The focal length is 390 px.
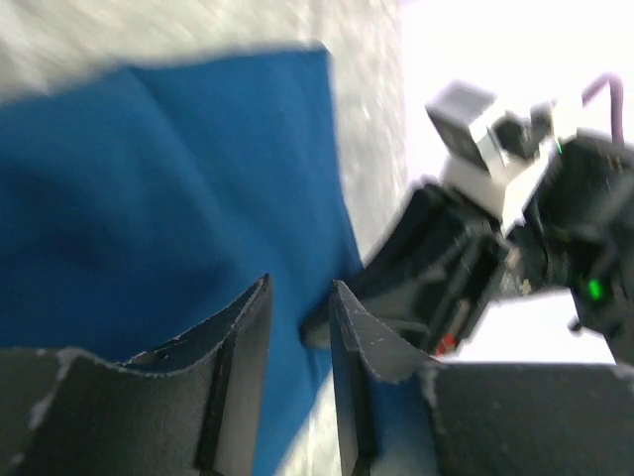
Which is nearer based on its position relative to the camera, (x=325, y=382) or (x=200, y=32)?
(x=200, y=32)

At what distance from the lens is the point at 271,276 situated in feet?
0.719

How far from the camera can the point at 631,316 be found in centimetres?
24.5

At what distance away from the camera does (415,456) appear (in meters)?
0.034

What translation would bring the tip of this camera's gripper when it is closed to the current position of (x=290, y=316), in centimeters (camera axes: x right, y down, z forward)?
(-0.9, 2.8, 8.6)

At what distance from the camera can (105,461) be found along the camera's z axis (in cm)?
4.0

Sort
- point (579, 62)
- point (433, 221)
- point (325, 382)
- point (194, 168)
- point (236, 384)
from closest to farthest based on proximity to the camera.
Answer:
point (236, 384), point (194, 168), point (433, 221), point (325, 382), point (579, 62)

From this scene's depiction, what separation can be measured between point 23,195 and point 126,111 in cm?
4.7

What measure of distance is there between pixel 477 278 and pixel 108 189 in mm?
201

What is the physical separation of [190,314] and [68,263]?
0.180 ft

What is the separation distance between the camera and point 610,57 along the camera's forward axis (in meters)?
0.503

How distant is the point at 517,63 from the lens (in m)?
0.547

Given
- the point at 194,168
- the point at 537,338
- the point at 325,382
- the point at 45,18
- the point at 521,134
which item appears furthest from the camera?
the point at 537,338

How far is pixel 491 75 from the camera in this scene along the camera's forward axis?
56.5 centimetres

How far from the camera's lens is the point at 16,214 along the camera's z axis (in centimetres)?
10.9

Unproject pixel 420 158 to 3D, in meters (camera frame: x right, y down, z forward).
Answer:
(0.173, -0.135, 0.638)

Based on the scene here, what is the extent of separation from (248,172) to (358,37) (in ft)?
0.820

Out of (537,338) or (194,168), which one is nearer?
(194,168)

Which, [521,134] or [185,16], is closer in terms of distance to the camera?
[185,16]

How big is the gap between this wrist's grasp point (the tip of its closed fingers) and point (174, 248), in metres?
0.054

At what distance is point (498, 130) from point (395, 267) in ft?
0.313

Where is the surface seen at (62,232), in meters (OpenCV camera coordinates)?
(-0.079, -0.002, 0.120)

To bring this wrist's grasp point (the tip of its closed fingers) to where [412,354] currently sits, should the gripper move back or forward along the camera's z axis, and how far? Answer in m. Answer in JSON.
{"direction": "back", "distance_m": 0.072}

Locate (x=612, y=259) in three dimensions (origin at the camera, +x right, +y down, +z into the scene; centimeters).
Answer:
(19.6, 1.2, 25.2)

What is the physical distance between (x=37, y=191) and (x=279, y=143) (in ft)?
0.444

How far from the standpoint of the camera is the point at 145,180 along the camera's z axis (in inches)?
5.67

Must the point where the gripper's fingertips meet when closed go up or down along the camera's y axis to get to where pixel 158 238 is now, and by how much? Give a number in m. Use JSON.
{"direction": "up", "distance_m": 0.018}
